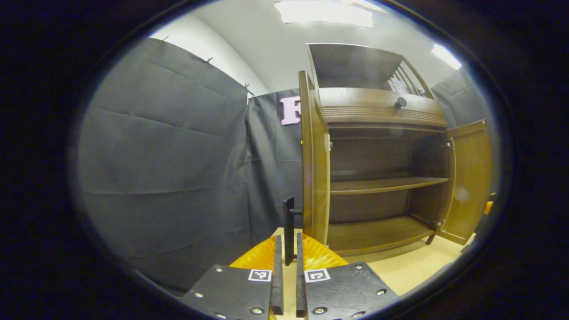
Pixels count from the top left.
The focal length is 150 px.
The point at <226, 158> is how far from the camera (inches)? 36.3 in
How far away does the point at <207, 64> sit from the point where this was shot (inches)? 28.7 in
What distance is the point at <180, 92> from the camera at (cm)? 57.1 cm
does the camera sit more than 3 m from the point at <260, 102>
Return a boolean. false
